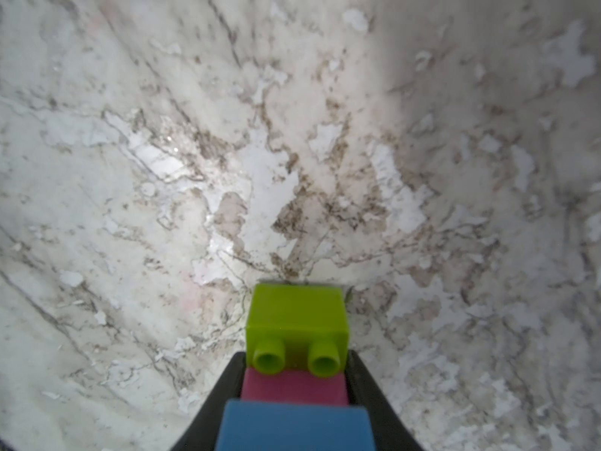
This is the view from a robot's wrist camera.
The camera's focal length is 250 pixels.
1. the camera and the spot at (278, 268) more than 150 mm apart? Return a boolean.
False
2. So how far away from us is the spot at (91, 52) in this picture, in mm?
67 mm
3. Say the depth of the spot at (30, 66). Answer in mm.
68 mm
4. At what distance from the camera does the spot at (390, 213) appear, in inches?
3.4 in
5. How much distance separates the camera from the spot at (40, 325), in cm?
10.0 cm
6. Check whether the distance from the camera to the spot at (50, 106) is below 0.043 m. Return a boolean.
False
